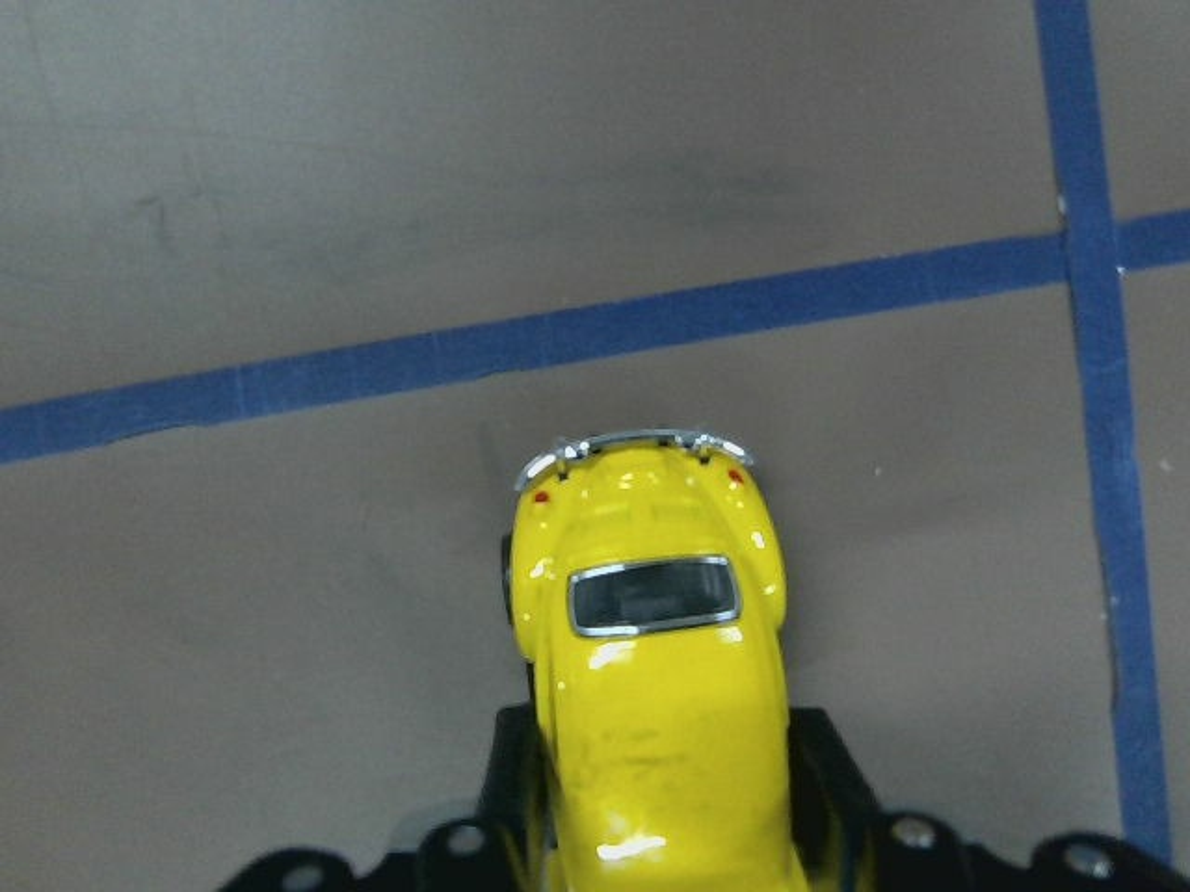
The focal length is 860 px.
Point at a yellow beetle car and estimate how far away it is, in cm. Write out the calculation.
Location: (642, 556)
Endpoints: (530, 675), (779, 656)
Size in pixels = √((779 - 530)² + (675 - 656)²) = 250 px
Physical size ≈ 4.1 cm
Depth = focal length · physical size / size in pixels = 860 · 4.1 / 250 = 14.1 cm
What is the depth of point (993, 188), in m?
0.163
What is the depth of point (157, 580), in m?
0.165
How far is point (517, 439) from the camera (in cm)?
16.5
